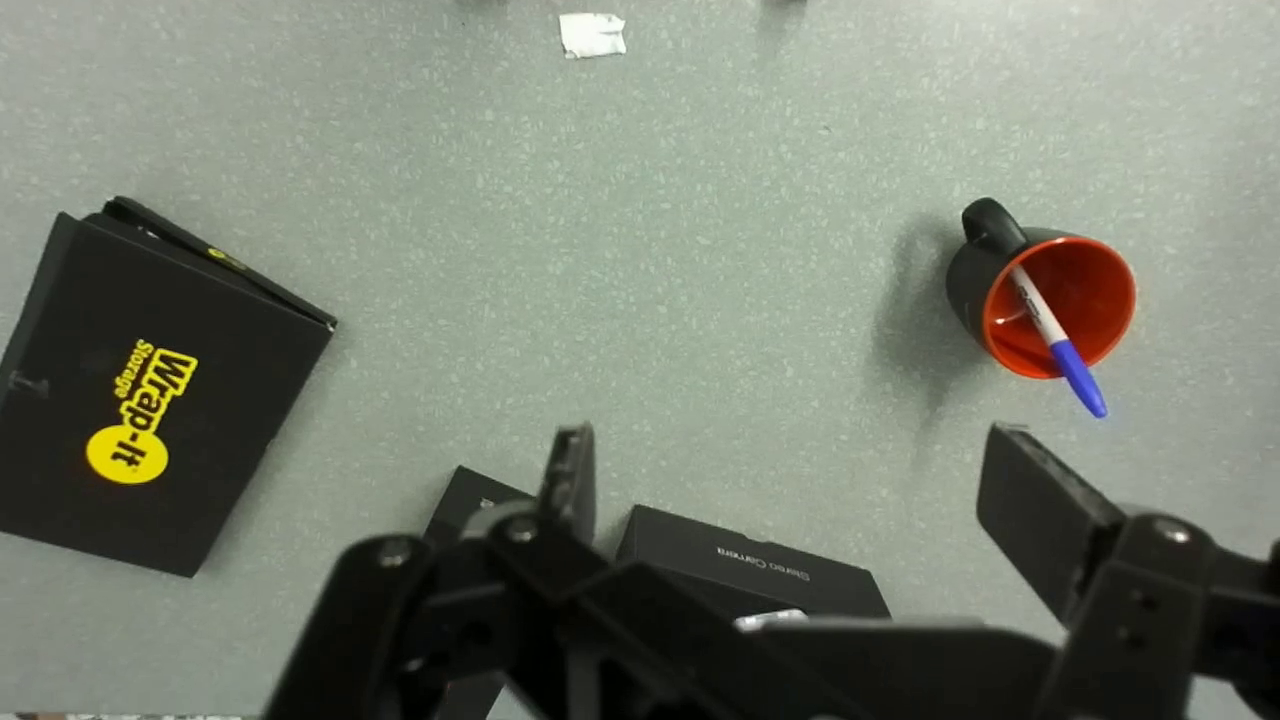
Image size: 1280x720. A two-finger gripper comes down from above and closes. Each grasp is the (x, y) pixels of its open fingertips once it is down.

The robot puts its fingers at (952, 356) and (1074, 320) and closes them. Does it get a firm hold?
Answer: Yes

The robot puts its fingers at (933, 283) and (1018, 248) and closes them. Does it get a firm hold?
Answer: No

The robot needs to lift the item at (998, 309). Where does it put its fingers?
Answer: [[951, 326], [1060, 283]]

